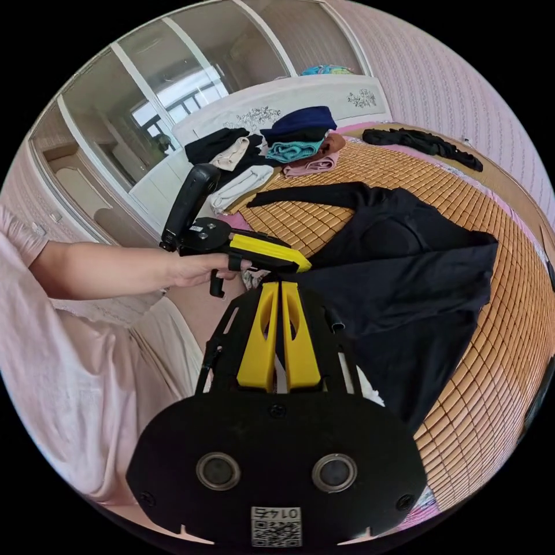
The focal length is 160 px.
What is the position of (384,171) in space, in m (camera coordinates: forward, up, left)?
(0.508, 0.473, -0.466)

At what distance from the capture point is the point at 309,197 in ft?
1.86

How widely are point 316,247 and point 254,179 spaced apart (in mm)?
510

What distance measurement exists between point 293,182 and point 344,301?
2.056 feet

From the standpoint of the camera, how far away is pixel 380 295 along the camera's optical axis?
31.2 centimetres

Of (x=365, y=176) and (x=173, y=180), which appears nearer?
(x=365, y=176)

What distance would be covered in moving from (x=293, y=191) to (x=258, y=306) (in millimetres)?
668

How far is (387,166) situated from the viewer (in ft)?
1.72

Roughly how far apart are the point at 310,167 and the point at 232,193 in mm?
404

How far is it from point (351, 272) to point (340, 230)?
0.14 m

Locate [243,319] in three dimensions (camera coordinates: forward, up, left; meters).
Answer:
(0.086, -0.020, 0.017)

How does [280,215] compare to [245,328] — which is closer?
[245,328]

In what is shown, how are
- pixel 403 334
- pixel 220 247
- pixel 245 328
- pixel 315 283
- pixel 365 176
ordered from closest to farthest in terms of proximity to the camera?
pixel 245 328 → pixel 220 247 → pixel 403 334 → pixel 315 283 → pixel 365 176

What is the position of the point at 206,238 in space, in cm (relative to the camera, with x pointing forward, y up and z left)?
(18.9, 5.6, 8.6)

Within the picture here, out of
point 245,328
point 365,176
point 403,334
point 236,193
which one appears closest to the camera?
point 245,328

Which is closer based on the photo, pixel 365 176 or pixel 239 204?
pixel 365 176

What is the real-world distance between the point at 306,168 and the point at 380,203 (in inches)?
18.32

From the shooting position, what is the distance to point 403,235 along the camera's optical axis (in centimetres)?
32.6

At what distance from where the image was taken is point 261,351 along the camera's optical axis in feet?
0.23

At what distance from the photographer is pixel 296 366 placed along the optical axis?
0.209 ft

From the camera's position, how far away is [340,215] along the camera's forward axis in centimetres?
46.1

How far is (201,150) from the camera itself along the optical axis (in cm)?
58.2

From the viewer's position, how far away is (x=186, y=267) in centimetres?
19.6
